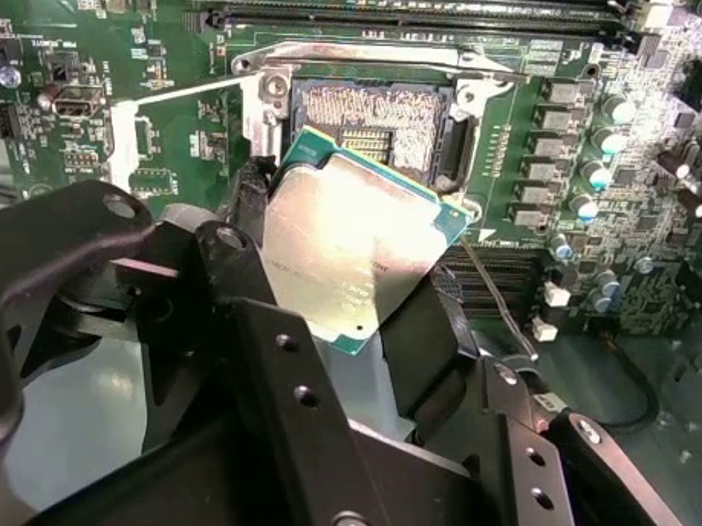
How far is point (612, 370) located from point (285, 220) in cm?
20.6

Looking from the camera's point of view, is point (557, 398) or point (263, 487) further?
point (557, 398)

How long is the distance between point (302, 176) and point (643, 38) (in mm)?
138

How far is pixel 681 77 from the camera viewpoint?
0.764 ft

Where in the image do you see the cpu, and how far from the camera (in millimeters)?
(346,233), 139 millimeters

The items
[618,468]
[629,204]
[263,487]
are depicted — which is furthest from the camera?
[629,204]

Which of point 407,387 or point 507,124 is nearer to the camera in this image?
point 407,387

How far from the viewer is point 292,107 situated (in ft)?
0.74

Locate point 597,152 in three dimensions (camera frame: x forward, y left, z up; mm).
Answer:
(246, -96, 43)

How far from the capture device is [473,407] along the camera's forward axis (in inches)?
4.47

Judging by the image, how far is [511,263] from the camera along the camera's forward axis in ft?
0.90

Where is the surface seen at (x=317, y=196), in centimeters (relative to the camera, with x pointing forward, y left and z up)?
(13.5, 0.8, 1.5)

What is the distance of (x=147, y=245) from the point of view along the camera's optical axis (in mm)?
111

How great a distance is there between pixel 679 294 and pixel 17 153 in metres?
0.30

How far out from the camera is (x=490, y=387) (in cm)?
11.7

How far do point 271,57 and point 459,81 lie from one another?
68 mm

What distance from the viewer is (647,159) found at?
25.1 centimetres

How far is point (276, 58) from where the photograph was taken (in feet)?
0.71
